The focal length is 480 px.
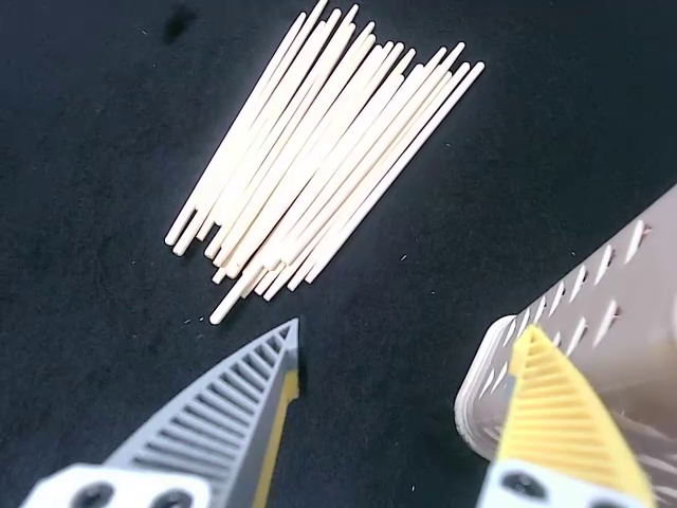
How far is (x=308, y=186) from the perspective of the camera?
0.922 feet

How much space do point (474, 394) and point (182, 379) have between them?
0.146 metres

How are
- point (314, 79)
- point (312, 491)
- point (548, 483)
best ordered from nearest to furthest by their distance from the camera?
1. point (548, 483)
2. point (312, 491)
3. point (314, 79)

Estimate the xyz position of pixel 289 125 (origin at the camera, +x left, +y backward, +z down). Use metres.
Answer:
(0.023, -0.295, -0.075)

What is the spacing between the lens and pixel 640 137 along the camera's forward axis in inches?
11.65

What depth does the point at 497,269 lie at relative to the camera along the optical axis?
0.876 feet

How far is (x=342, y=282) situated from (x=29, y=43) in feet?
0.851

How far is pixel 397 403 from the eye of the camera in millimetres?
245

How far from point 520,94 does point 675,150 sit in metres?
0.099

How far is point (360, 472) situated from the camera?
234 millimetres

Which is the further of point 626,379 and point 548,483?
point 626,379

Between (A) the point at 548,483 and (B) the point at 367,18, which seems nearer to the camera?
(A) the point at 548,483

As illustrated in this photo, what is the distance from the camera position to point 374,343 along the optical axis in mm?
254

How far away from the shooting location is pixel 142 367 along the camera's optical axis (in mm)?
254

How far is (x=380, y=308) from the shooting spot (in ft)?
0.848

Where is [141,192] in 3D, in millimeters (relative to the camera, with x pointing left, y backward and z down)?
(110, -287, -33)

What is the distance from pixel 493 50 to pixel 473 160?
8.4 cm
